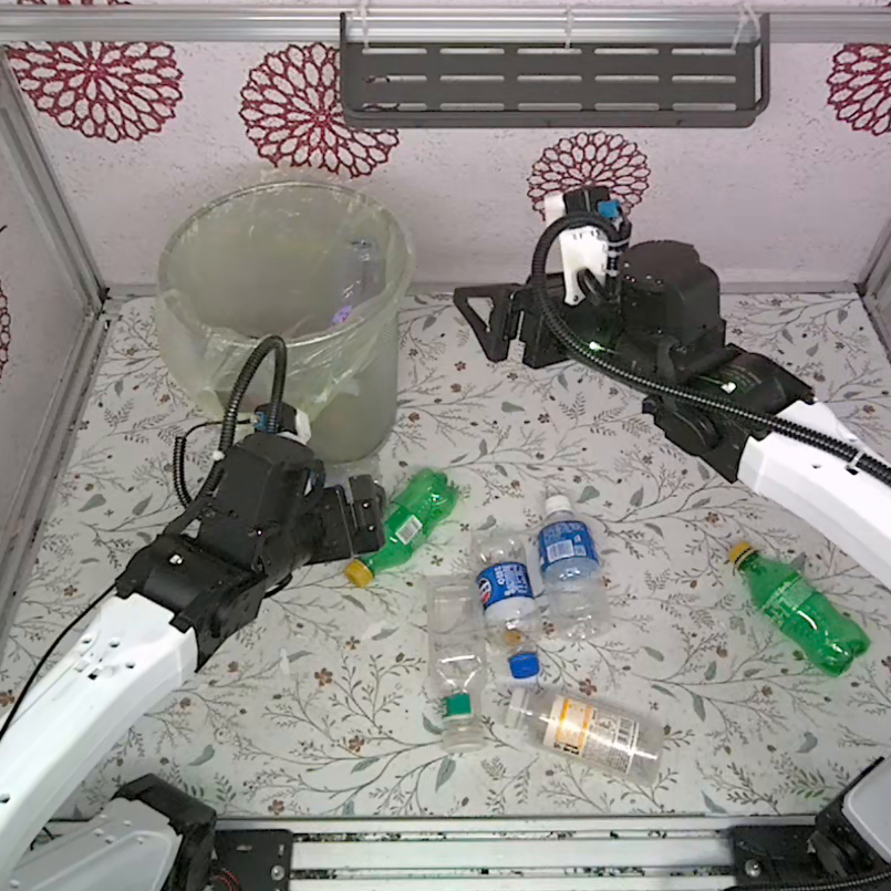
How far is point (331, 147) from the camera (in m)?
1.09
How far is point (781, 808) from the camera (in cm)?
79.2
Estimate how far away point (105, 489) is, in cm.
102.1
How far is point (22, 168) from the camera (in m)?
1.06
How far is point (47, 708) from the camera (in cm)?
47.3
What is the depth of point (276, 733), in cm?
83.9
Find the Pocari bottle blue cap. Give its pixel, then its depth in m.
(503, 577), 0.880 m
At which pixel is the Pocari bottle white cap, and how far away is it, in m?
(570, 597), 0.934 m
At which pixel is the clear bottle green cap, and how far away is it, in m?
(457, 597), 0.882 m
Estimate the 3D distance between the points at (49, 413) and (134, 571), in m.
0.69
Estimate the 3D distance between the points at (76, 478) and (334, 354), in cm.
43.2
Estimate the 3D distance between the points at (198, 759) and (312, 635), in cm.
16.1
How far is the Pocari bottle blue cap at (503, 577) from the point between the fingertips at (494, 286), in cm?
32.4
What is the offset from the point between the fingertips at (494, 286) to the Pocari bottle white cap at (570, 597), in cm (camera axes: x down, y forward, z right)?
33.5, 17.8, 9.7
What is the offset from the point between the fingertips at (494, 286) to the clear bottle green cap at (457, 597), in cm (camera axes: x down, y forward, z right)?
32.0, 12.6, -3.2
